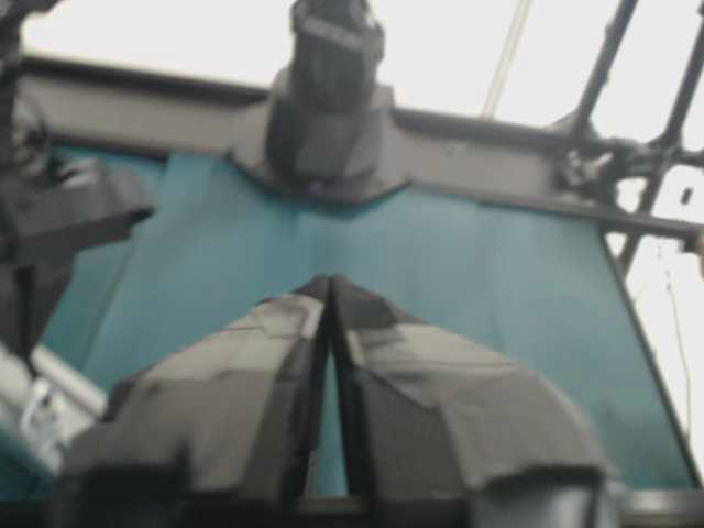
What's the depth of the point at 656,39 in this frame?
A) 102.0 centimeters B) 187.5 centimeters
A

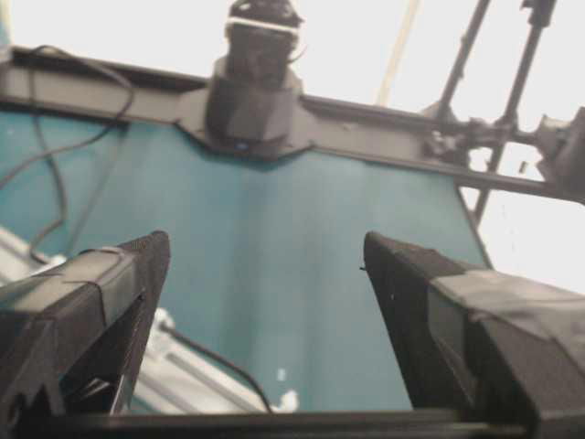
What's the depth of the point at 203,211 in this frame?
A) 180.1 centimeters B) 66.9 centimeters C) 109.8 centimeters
B

